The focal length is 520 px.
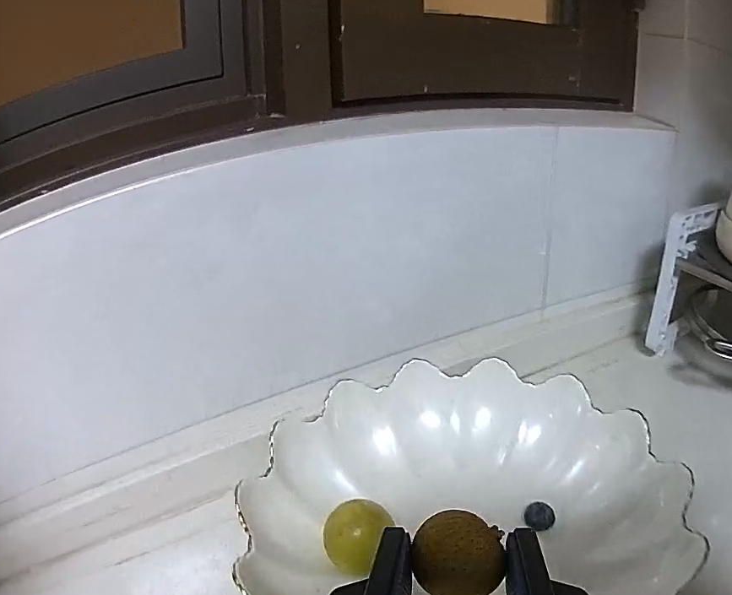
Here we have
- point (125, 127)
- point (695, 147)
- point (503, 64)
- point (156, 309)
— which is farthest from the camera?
point (695, 147)

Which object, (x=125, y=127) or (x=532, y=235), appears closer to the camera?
(x=125, y=127)

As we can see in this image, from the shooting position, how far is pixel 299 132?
0.369 m

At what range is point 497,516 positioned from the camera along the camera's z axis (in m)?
0.329

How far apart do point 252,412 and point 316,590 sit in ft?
0.511

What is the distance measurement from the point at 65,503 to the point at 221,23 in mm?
412

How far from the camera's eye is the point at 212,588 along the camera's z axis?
306 mm

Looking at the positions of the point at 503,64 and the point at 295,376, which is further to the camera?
the point at 503,64

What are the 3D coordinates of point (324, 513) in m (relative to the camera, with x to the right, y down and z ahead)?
(-0.032, 0.146, 0.334)

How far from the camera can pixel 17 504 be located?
0.320 m

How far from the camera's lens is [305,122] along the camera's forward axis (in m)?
0.399

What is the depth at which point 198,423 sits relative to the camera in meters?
0.378

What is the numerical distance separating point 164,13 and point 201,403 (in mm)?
338

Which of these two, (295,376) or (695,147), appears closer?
(295,376)

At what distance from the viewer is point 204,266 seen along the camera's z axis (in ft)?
1.116

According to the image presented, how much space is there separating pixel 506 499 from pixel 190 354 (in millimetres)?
251

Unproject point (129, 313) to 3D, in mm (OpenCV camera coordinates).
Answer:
(-160, 4, 326)

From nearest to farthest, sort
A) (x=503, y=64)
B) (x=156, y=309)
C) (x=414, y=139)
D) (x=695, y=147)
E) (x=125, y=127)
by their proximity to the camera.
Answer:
1. (x=156, y=309)
2. (x=414, y=139)
3. (x=125, y=127)
4. (x=503, y=64)
5. (x=695, y=147)

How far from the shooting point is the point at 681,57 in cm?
44.9

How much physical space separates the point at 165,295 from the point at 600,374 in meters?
0.413

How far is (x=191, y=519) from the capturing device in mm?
367

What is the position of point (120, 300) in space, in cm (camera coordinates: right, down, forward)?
(-16.4, -0.5, 32.1)

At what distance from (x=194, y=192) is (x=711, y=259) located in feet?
1.491
